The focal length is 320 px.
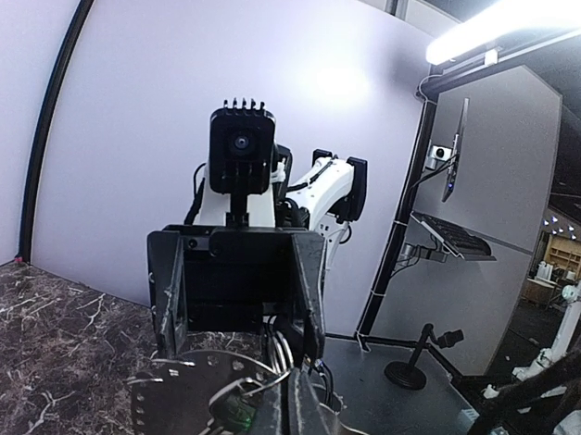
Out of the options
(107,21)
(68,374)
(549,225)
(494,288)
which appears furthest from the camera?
(549,225)

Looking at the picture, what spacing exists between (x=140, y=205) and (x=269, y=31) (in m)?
0.557

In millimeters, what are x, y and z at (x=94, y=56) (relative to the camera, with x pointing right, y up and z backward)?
(-527, 438, -672)

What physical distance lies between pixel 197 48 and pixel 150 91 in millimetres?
162

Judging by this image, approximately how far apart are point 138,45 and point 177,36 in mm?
109

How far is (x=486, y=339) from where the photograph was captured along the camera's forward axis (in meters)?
1.168

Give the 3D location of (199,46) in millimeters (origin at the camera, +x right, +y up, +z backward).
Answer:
(-228, 435, -705)

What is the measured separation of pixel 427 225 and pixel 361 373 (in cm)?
39.5

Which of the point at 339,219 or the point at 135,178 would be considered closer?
the point at 339,219

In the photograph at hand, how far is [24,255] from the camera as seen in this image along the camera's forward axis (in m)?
0.693

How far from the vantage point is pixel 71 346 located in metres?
0.448

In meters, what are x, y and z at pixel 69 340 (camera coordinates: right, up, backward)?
(-0.409, -0.229, -0.461)

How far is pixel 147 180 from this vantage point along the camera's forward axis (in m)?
0.741

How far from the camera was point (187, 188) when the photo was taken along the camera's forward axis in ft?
2.479

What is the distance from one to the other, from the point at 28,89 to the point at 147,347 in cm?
69.4

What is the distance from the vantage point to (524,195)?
109.4cm

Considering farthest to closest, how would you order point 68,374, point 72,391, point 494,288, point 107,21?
point 494,288 → point 107,21 → point 68,374 → point 72,391

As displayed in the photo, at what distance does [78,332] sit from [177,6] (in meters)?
0.815

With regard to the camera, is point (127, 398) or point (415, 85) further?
point (415, 85)

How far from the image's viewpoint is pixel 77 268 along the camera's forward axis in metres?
0.747

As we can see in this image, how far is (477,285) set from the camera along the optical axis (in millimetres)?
1110

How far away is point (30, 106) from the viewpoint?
593 millimetres

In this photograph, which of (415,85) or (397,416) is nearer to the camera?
(397,416)
